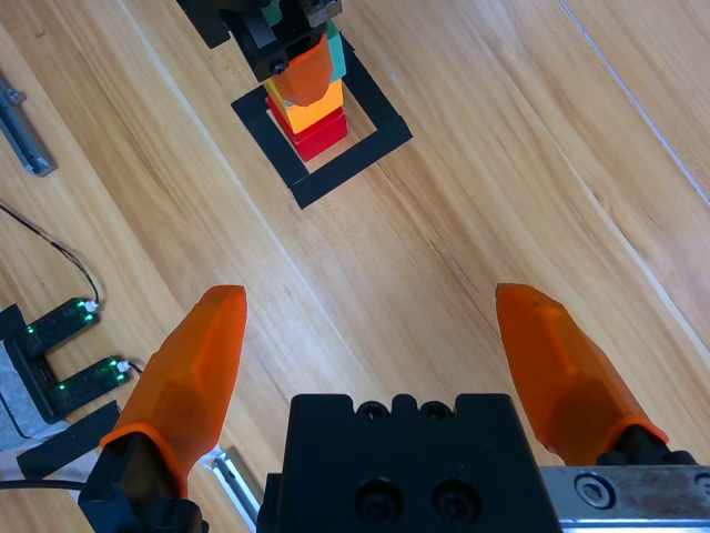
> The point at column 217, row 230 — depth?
33.5 cm.
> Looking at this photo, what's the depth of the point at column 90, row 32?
34.6 cm.
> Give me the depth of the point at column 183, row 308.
33.3 cm.
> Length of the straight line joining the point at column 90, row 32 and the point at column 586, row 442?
43.2 cm.
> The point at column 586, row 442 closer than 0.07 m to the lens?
No.
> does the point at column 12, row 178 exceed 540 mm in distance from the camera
No.
